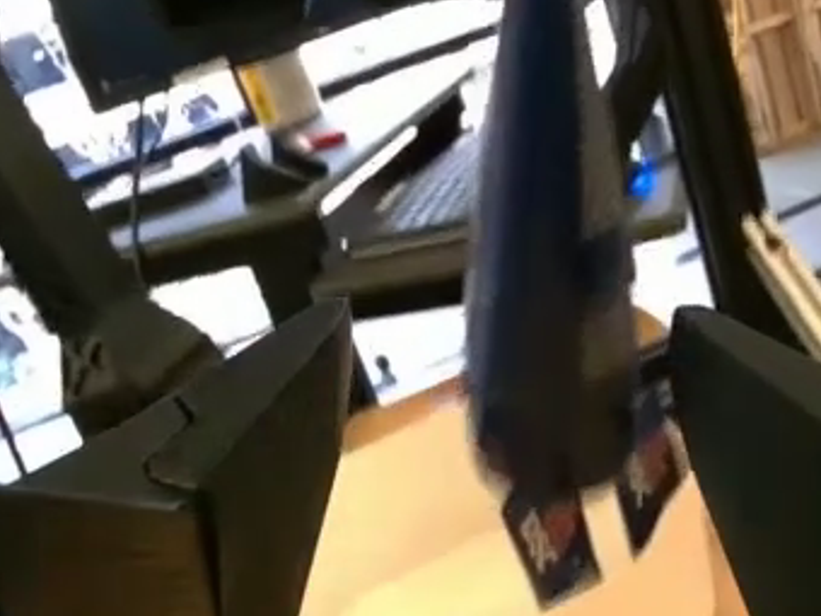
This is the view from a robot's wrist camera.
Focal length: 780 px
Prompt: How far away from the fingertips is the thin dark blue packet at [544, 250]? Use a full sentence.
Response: The distance separating the thin dark blue packet at [544, 250] from the fingertips is 1.3 cm.

